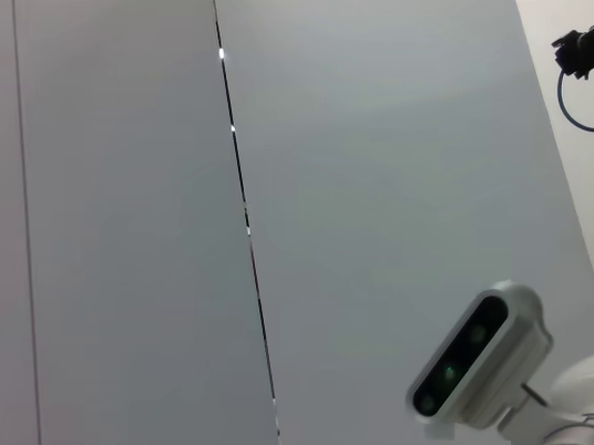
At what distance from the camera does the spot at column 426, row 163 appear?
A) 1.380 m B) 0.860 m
B)
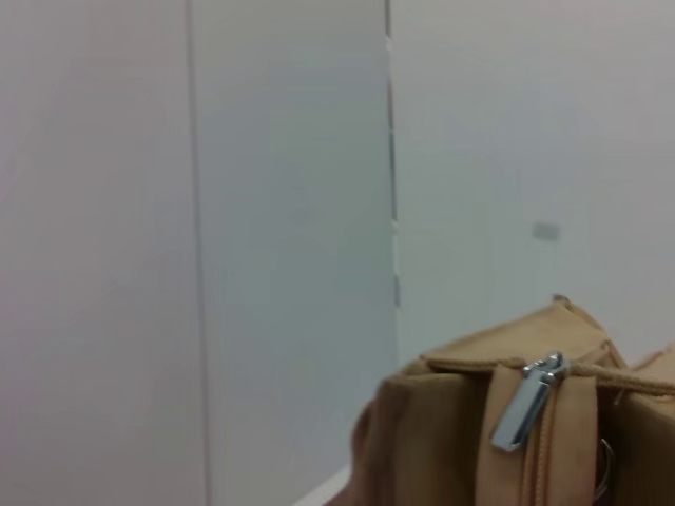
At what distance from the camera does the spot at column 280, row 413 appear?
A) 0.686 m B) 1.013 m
A)
